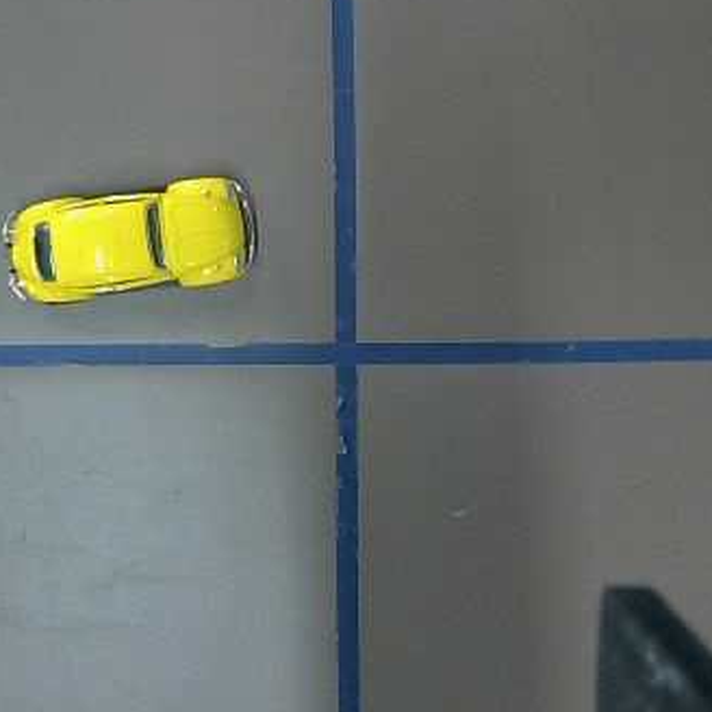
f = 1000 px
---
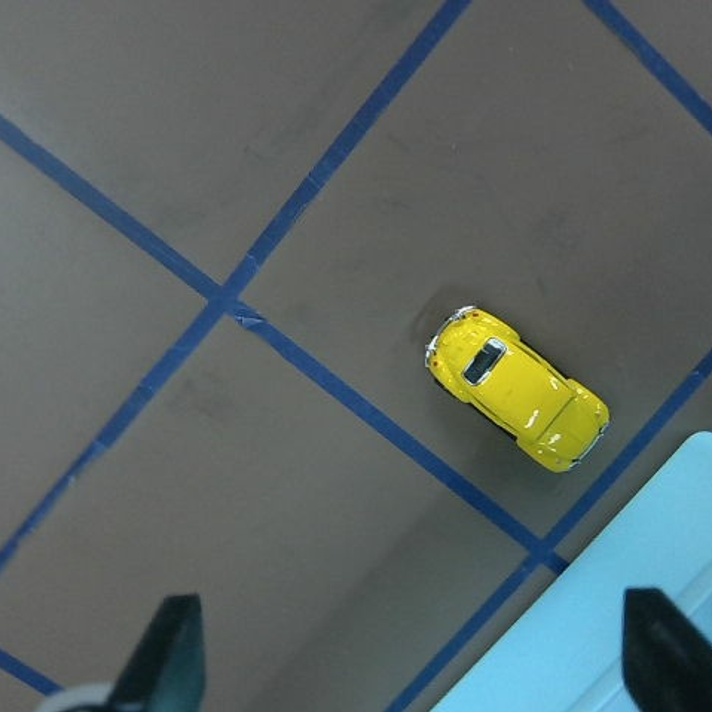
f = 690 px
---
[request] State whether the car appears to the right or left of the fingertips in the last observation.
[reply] right
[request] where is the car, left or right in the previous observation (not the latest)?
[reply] left
